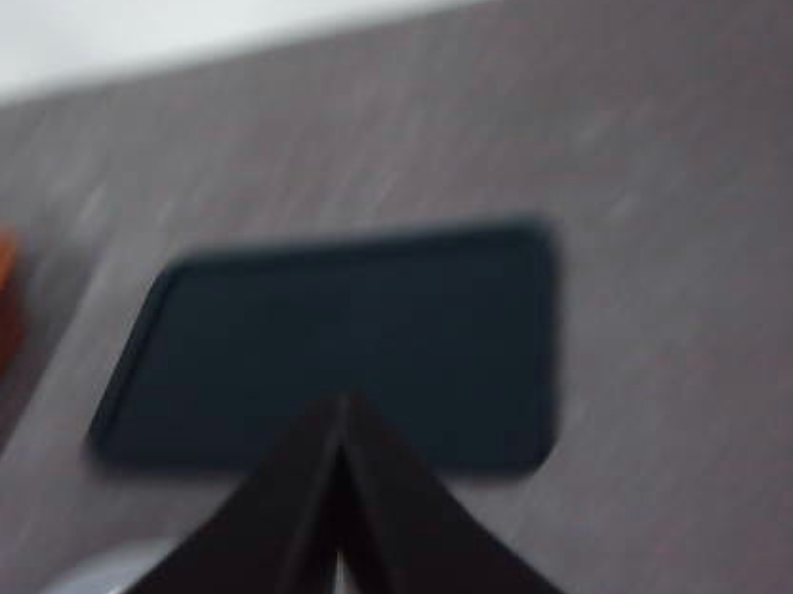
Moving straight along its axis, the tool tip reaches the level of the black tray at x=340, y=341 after 12.8 in.
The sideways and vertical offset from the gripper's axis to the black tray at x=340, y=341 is 0.1 in to the right and 6.8 in down.
